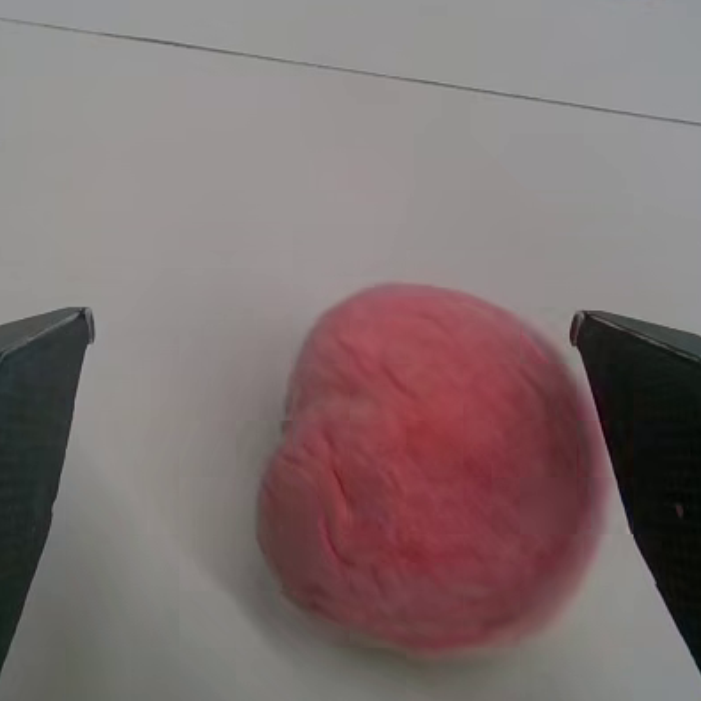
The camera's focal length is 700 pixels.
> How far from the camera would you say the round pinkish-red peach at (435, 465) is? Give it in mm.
About 95mm.
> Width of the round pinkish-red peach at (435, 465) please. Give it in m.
0.046m
